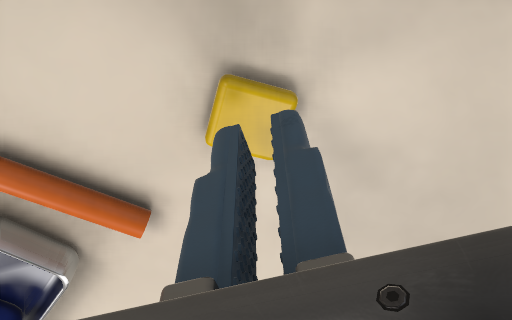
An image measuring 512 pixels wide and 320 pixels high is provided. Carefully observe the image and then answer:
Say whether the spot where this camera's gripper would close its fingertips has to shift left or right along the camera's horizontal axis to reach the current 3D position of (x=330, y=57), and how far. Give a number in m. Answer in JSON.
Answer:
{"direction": "right", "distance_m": 0.030}

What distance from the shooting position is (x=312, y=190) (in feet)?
0.344

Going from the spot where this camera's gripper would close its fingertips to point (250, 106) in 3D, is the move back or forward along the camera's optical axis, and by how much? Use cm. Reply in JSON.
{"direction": "forward", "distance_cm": 2.0}

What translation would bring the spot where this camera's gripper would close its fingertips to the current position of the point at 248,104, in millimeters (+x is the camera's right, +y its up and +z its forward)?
(-6, 16, 20)

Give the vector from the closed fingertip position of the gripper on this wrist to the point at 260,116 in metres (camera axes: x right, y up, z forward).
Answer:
(0.000, 0.012, 0.023)

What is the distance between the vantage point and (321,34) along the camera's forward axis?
16.7 centimetres

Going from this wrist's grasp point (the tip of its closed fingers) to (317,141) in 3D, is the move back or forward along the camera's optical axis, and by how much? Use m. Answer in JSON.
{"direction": "forward", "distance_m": 0.042}

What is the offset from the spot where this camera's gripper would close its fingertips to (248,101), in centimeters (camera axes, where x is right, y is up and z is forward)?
(-0.6, 1.8, 1.9)

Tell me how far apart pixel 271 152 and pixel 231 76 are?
0.132 ft

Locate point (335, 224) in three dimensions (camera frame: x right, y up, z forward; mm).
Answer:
(18, -15, 93)

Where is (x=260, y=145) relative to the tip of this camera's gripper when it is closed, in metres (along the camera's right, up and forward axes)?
(0.000, -0.001, 0.032)

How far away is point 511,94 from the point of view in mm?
184

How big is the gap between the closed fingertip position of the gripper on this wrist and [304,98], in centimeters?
4.1

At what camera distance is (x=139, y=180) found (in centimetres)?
20.9

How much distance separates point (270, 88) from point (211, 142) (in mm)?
37

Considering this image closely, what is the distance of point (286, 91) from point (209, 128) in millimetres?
39

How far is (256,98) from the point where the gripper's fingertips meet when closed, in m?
0.026

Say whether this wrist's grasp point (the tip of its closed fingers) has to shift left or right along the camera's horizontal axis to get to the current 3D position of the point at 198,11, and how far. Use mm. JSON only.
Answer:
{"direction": "left", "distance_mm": 26}

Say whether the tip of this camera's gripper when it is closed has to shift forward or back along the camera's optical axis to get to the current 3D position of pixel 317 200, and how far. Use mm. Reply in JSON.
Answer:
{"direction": "back", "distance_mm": 54}

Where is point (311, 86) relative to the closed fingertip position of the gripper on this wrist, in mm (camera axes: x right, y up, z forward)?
(23, 25, 26)
